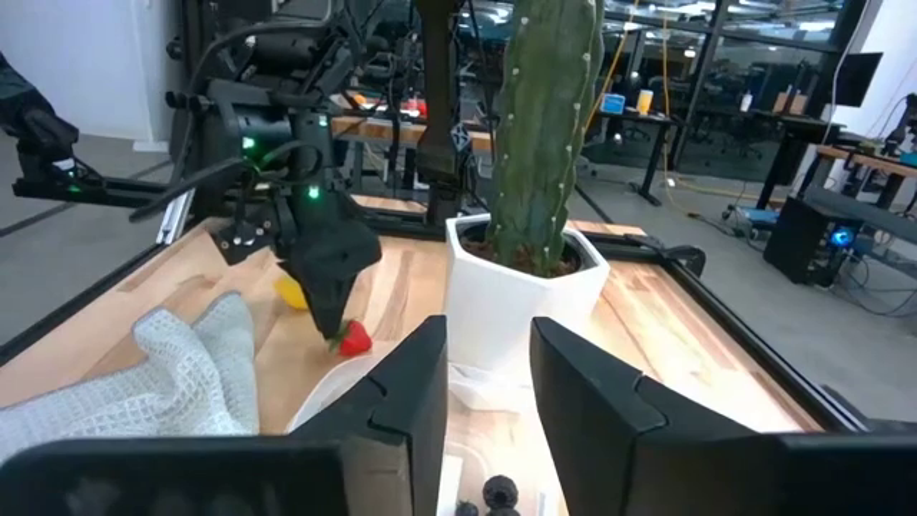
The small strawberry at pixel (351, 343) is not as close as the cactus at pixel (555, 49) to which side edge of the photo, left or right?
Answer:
right
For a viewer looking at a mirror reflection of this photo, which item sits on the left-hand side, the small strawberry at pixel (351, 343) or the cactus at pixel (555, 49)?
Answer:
the cactus
